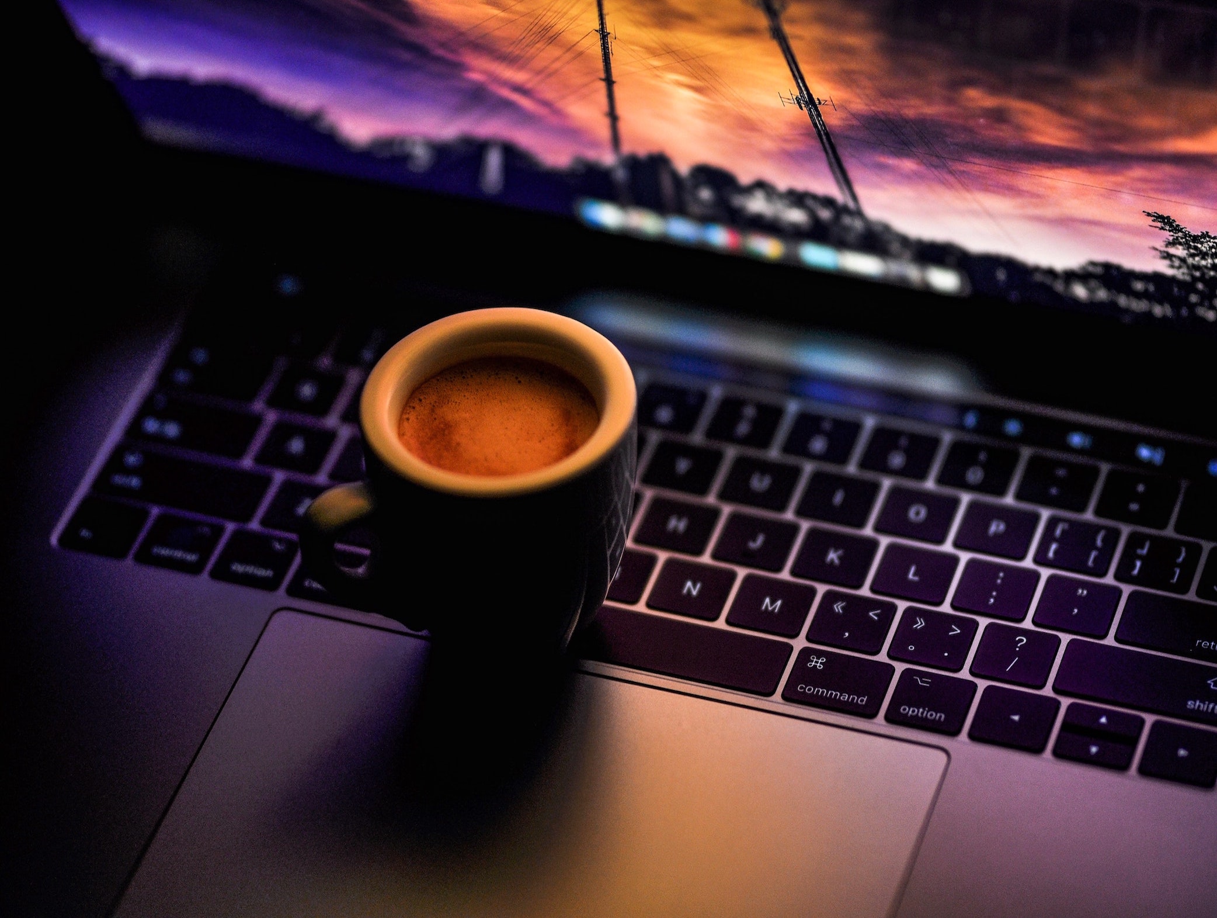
the espresso cup at pixel (486, 520) grip opening:
2.4 inches
distance from camera to the cup rim at pixel (498, 341):
14.1 inches
real-world larger the cup rim at pixel (498, 341)/the command key at pixel (838, 682):
the cup rim
